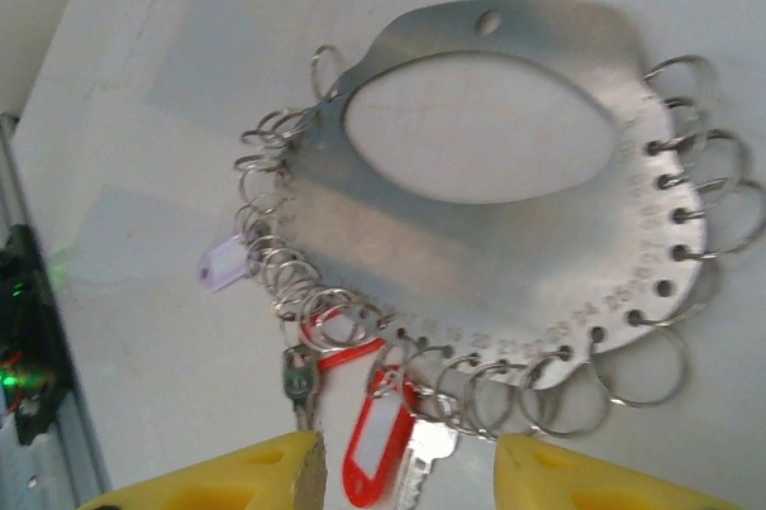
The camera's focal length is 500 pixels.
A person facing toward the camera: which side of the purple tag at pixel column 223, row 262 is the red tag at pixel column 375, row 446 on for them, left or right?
Left

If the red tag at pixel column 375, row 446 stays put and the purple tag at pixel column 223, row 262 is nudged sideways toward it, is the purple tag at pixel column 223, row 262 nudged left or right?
Right

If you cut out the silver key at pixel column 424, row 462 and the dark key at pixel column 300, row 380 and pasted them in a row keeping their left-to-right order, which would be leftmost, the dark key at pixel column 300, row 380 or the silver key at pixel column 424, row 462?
The dark key

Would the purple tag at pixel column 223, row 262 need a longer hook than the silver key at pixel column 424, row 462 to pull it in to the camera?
Yes

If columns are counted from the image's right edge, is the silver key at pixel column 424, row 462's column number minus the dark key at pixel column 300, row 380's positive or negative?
Negative

